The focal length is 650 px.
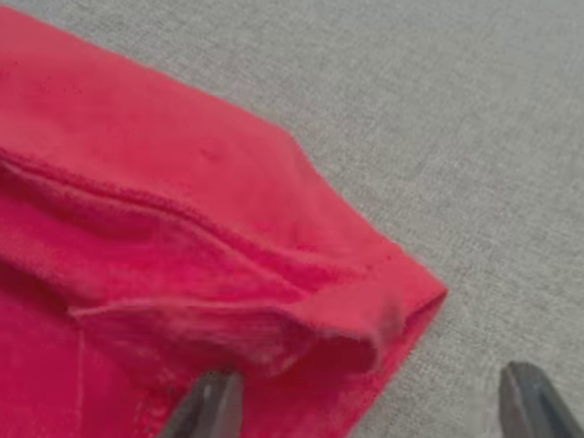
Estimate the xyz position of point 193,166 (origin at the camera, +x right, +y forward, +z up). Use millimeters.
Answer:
(-18, 128, 9)

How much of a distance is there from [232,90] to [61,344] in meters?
0.09

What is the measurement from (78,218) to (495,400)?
88 millimetres

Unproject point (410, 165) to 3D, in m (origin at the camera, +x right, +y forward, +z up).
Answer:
(0.031, 0.175, 0.014)

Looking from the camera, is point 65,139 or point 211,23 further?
point 211,23

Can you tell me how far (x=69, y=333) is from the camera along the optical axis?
0.13 meters

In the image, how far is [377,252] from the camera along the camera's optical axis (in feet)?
0.45

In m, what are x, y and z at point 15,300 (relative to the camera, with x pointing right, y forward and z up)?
(-0.054, 0.133, -0.016)

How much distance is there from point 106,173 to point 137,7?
0.11m

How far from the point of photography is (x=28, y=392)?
12.1 centimetres

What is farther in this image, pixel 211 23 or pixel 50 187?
pixel 211 23

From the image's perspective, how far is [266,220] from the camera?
122mm

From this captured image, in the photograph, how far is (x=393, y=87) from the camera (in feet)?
0.65

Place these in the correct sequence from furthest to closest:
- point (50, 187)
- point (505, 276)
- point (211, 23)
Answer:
1. point (211, 23)
2. point (505, 276)
3. point (50, 187)

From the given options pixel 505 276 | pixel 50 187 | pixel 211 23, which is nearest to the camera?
pixel 50 187

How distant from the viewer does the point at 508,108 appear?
0.20 meters

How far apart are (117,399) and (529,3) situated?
0.679ft

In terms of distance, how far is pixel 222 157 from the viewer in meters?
0.13

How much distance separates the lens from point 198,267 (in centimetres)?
11.5

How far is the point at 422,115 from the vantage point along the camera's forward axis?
190mm

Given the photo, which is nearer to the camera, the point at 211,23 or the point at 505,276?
the point at 505,276

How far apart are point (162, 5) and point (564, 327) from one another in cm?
15.5
